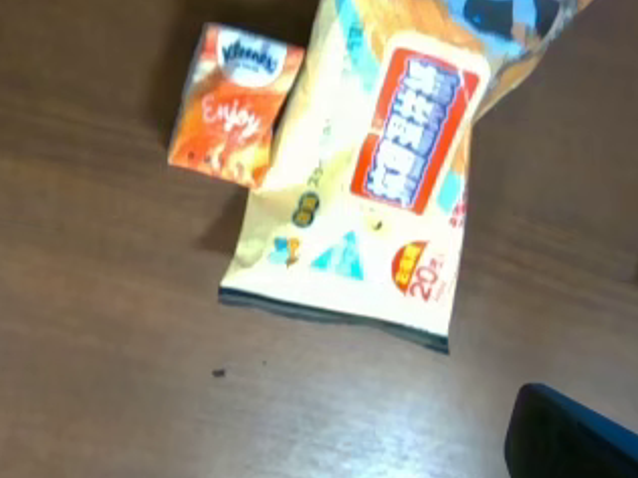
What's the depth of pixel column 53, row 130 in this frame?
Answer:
33.0 cm
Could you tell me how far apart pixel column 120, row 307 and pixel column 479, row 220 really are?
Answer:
21.6 cm
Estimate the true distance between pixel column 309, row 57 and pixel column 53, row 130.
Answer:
14.0 cm
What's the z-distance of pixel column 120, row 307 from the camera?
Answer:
36.6 cm
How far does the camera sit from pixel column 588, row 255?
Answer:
43.3 cm
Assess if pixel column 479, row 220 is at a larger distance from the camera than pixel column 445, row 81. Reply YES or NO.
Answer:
YES
